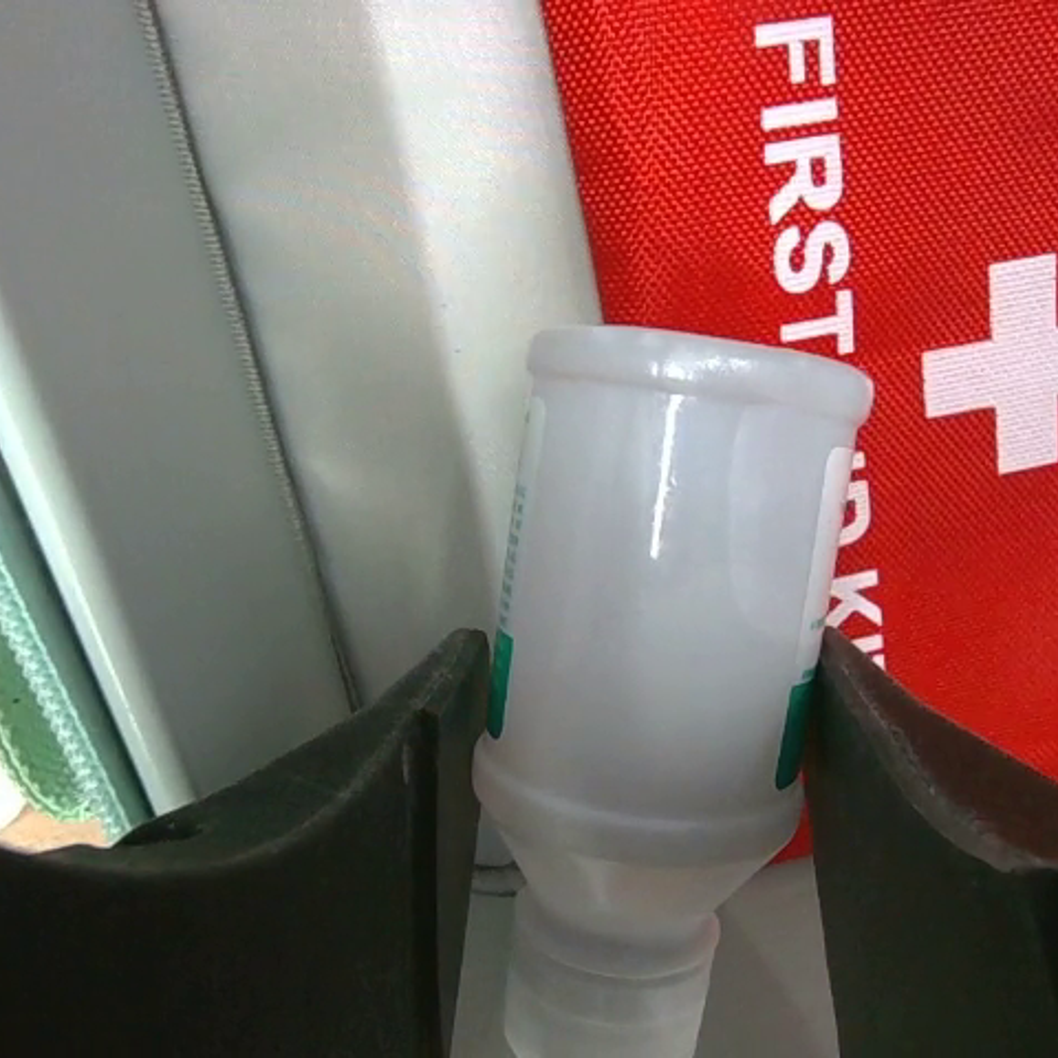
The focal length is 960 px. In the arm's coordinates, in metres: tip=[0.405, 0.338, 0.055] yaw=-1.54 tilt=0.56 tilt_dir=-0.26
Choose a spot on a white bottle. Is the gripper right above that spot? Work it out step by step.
White bottle: at (673, 552)
Going straight down, the gripper lands at: (644, 642)
Offset right in the picture: about -0.002 m
Offset up in the picture: about 0.027 m
Picture right, in the arm's axes = (cos(yaw), sin(yaw)) = (cos(-1.54), sin(-1.54)) = (0.031, -1.000)
Picture up, in the arm's axes = (-sin(yaw), cos(yaw)) = (1.000, 0.031)
Move = offset right * picture right + offset up * picture up = -0.002 * (0.031, -1.000) + 0.027 * (1.000, 0.031) = (0.027, 0.003) m
Target = tip + move = (0.405, 0.338) + (0.027, 0.003) = (0.432, 0.341) m
Length of the move = sqrt(0.027^2 + 0.003^2) = 0.027 m
Lined up (within 0.02 m)? 0.027 >= 0.02, so no
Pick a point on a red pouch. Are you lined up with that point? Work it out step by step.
Red pouch: at (1023, 329)
Going straight down, the gripper lands at: (644, 642)
Offset right in the picture: about 0.066 m
Offset up in the picture: about 0.044 m
Picture right, in the arm's axes = (cos(yaw), sin(yaw)) = (cos(-1.54), sin(-1.54)) = (0.031, -1.000)
Picture up, in the arm's axes = (-sin(yaw), cos(yaw)) = (1.000, 0.031)
Move = offset right * picture right + offset up * picture up = 0.066 * (0.031, -1.000) + 0.044 * (1.000, 0.031) = (0.046, -0.065) m
Target = tip + move = (0.405, 0.338) + (0.046, -0.065) = (0.451, 0.273) m
Length of the move = sqrt(0.046^2 + (-0.065)^2) = 0.080 m
Lined up (within 0.02 m)? 0.080 >= 0.02, so no
